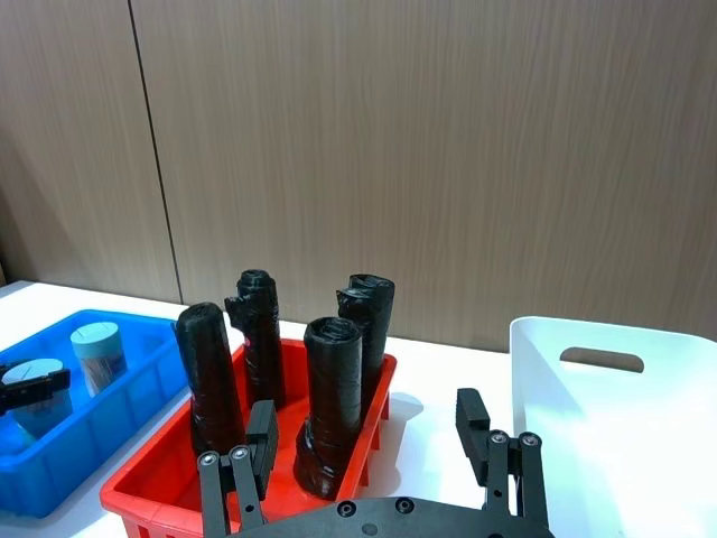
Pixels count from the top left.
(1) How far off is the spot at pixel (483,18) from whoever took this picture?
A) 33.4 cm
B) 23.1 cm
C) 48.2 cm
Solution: C)
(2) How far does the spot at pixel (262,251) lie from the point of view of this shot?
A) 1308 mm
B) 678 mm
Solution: B)
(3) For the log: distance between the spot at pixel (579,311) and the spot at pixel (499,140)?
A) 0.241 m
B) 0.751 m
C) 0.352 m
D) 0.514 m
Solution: A)
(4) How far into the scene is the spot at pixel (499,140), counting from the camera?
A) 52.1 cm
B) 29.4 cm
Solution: A)
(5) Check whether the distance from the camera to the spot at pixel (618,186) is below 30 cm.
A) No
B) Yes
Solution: A)
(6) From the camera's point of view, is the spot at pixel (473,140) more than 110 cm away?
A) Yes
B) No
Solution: B)
